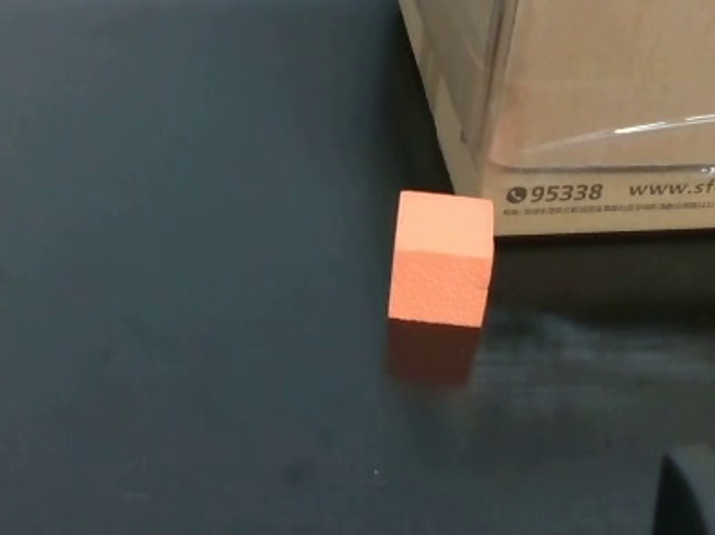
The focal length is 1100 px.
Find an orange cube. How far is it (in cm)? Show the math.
Pixel: (444, 255)
Edge pixels: (435, 325), (449, 194)
Size in pixels = sqrt((449 - 435)**2 + (325 - 194)**2) = 132 px
Real size ~ 5.1 cm
Distance from the camera = focal length * real size / size in pixels = 1100 * 5.1 / 132 = 42.5 cm
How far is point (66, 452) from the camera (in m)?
0.376
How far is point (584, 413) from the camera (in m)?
0.394
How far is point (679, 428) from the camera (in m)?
0.390
